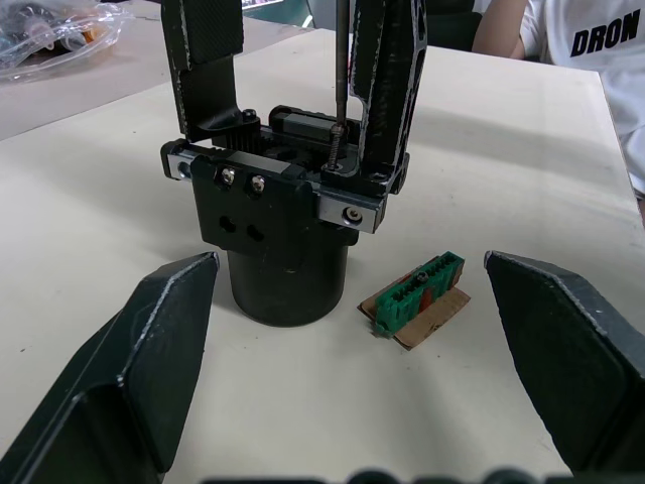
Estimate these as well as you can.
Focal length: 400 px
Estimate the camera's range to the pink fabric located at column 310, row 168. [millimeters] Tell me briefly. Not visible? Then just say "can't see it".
can't see it
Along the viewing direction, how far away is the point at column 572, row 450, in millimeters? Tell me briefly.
Its depth is about 70 millimetres.
